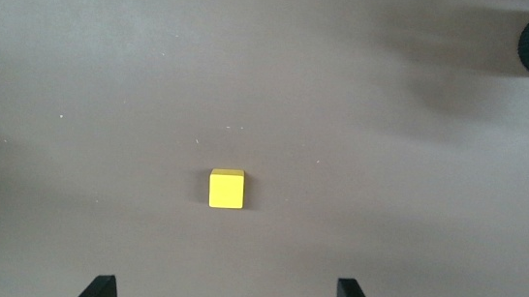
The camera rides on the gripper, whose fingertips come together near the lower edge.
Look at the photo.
gripper to the block: go left or go right?
=> left
I need the approach-axis distance from the fingertips to the block. (in metres)
=> 0.391m
